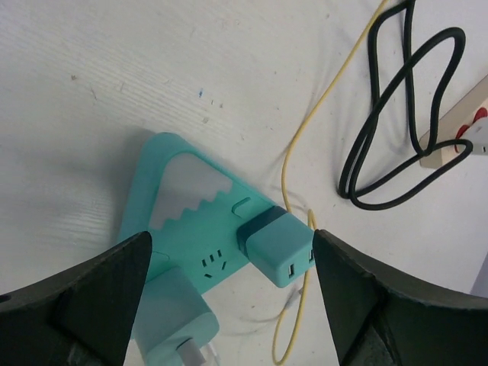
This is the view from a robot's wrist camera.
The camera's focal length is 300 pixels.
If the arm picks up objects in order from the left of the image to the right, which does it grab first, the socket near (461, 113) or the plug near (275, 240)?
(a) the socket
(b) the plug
(b)
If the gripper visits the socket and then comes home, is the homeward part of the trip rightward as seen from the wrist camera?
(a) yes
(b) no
(b)
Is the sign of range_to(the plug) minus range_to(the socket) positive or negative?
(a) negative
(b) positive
(a)
